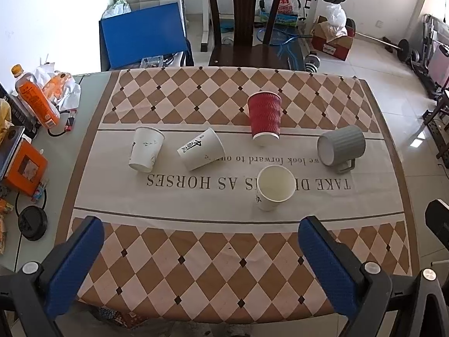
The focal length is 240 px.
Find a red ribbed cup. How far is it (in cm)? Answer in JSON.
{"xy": [265, 105], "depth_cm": 53.9}
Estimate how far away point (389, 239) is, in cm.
40.5
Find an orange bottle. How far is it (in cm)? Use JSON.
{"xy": [27, 87], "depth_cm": 49.8}
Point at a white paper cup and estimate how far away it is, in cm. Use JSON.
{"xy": [205, 148], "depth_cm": 50.4}
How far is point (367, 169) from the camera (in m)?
0.512
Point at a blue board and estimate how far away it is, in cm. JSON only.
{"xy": [149, 31], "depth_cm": 116.7}
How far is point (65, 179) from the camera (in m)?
0.548
